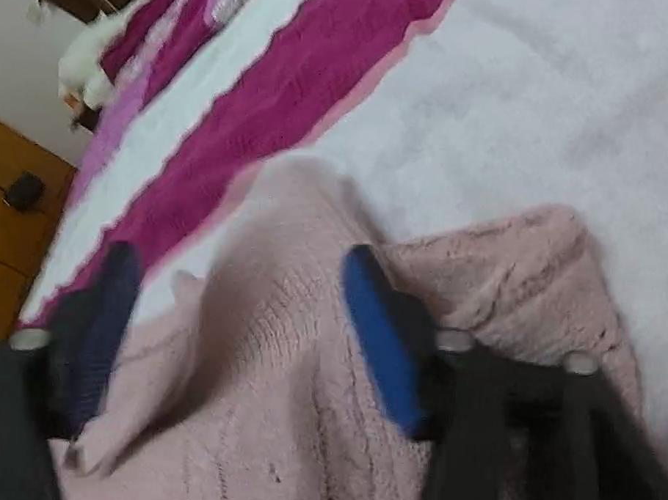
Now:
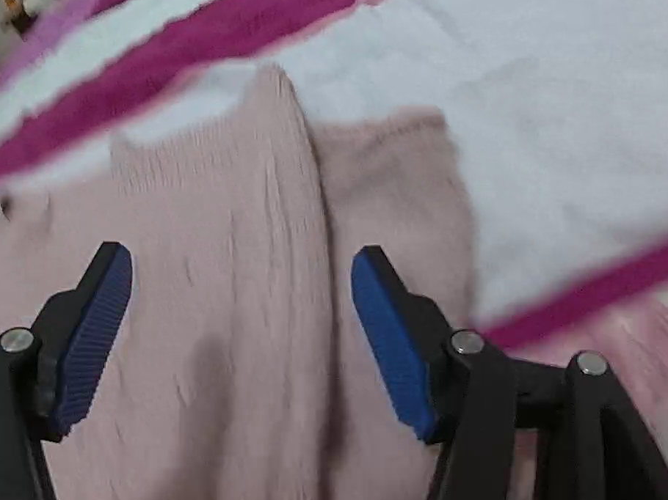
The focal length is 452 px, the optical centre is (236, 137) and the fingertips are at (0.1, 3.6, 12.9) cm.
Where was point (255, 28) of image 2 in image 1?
[300, 94]
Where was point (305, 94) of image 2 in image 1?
[374, 190]
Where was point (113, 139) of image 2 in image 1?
[179, 275]
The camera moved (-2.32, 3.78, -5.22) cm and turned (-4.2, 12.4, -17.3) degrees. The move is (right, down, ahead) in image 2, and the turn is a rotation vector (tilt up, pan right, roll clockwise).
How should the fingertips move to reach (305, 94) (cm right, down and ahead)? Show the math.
In image 1: (374, 190)
Lens distortion: small
With the camera's turn undone = (374, 190) rotated by (4.2, -12.4, 17.3) degrees = (257, 178)
Shift in y = 178 - 94 = 84 px
Pixels from centre = 178 - 137 = 41 px
Depth = (focal length × move down - pixels from centre × move ahead) / shift = (452 × 3.78 - 41 × (-5.22)) / 84 = (1708.56 - (-214.02)) / 84 = 1922.58 / 84 = 22.9 cm
Right of the camera = (x - centre x) × depth / focal length = (305 - 236) × 22.9 / 452 = 3.5 cm
Down from the camera = (y - centre y) × depth / focal length = (94 - 137) × 22.9 / 452 = -2.2 cm
Offset = (right, down, depth) - fingertips = (3.5, -2.2, 22.9) - (0.1, 3.6, 12.9) = (3.4, -5.8, 10.0) cm
Between the fingers? no
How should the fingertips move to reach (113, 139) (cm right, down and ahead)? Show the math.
In image 1: (179, 275)
Lens distortion: small
With the camera's turn undone = (179, 275) rotated by (4.2, -12.4, 17.3) degrees = (42, 208)
Shift in x = 42 - 113 = -71 px
Pixels from centre = 42 - 236 = -194 px
Depth = (focal length × move right - pixels from centre × move ahead) / shift = (452 × (-2.32) - (-194) × (-5.22)) / (-71) = (-1048.64 - 1012.68) / (-71) = -2061.32 / (-71) = 29.0 cm
Right of the camera ≈ -8.1 cm
Down from the camera ≈ 0.2 cm
Offset = (right, down, depth) - fingertips = (-8.1, 0.2, 29.0) - (0.1, 3.6, 12.9) = (-8.2, -3.4, 16.1) cm
Between the fingers? no
